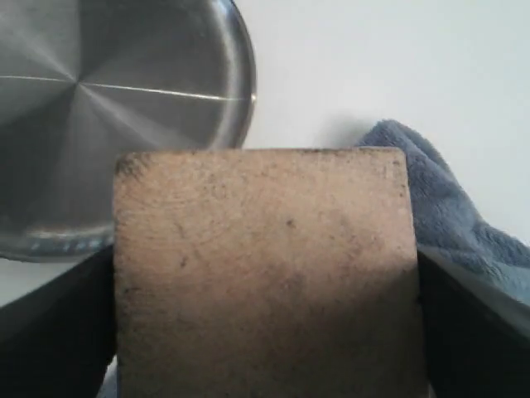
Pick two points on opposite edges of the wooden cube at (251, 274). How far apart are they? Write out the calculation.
Actual size ≈ 7.7 cm
Opposite edges: (115, 277), (417, 272)
Size in the image = √((417 − 115)² + (277 − 272)²) = 302 px
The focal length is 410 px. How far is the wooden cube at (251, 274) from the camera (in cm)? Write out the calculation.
Depth = focal length × actual size / size in the image = 410 × 7.7 / 302 = 10.5 cm
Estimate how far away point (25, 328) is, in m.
0.070
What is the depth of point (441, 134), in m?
0.312
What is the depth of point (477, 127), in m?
0.316
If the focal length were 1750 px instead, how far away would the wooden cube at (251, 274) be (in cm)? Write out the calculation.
Depth = focal length × actual size / size in the image = 1750 × 7.7 / 302 = 44.6 cm
